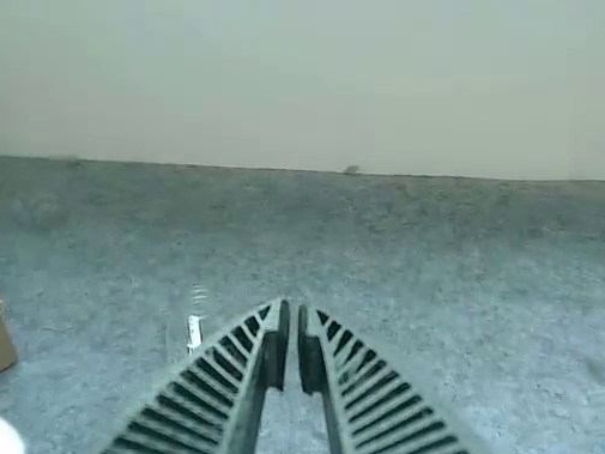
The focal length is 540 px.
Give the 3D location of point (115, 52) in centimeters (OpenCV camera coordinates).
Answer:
(-15.2, -14.3, 44.7)

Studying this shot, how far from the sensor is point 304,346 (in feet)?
0.38

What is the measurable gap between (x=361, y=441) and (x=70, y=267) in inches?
14.13

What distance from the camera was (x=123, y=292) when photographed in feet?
1.24

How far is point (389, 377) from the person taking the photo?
0.328ft

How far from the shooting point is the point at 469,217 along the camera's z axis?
42.8cm

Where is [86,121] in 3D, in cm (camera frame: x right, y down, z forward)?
(-19.2, -9.4, 49.1)

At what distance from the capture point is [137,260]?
0.40 m

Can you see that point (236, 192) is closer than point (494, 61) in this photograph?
No

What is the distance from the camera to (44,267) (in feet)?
1.31

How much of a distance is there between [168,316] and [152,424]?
0.925ft

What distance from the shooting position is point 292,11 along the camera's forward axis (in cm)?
40.8

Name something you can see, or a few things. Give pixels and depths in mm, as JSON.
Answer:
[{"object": "grey table", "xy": [508, 271], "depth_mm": 380}]

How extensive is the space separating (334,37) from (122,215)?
22.1 cm

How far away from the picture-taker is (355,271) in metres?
0.39

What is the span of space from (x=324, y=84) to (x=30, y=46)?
0.24 metres

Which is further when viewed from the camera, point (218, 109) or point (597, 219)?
point (218, 109)
